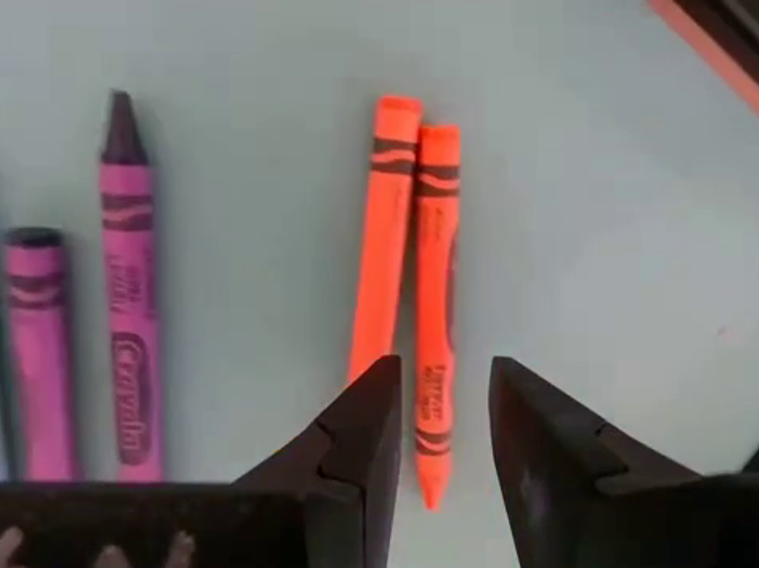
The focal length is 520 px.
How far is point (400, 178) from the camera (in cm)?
10.2
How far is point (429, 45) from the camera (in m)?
0.102
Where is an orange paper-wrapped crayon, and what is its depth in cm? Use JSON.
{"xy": [438, 137], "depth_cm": 10.3}
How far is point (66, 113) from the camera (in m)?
0.092
